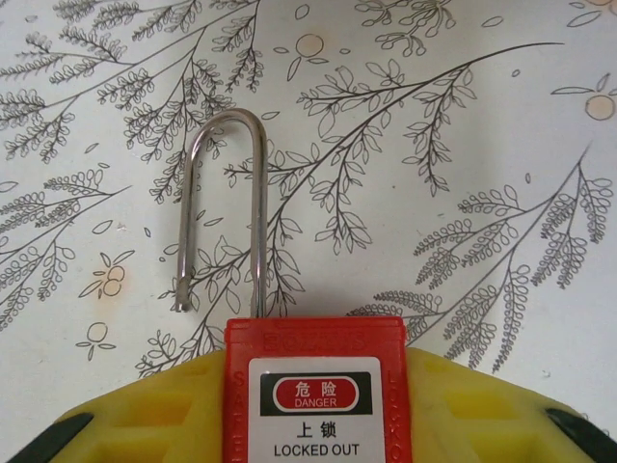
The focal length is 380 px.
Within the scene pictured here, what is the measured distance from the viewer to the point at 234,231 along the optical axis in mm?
109

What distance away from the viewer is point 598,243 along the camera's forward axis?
0.327 feet

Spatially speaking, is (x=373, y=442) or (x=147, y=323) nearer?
(x=373, y=442)

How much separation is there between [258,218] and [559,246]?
83 mm

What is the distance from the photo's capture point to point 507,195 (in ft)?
0.344

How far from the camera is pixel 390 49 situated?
0.391 feet

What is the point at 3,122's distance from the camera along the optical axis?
124mm

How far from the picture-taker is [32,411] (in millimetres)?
101

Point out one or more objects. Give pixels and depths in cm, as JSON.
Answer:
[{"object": "red padlock", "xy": [316, 405], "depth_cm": 7.7}]

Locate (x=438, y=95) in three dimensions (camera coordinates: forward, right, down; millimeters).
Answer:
(114, 39, -41)

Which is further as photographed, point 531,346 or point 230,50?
point 230,50

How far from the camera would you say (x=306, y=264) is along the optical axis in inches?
4.12

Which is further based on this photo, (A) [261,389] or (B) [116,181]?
(B) [116,181]

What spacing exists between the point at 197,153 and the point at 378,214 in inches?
2.28

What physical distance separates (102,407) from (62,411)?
0.156 feet

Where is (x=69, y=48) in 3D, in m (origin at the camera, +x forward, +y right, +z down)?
(0.129, -0.084, -0.064)

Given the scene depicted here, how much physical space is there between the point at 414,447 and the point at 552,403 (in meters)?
0.027

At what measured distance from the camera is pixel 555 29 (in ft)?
0.381
